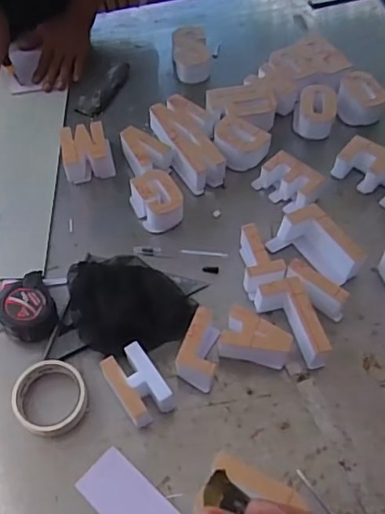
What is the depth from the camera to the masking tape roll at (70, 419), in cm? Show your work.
Edge pixels: (11, 398), (88, 398)
Actual size across the view ≈ 9.6 cm
Size in pixels = 88 − 11 = 77 px
Focal length ≈ 550 px
Depth = focal length × actual size / size in pixels = 550 × 9.6 / 77 = 68.6 cm
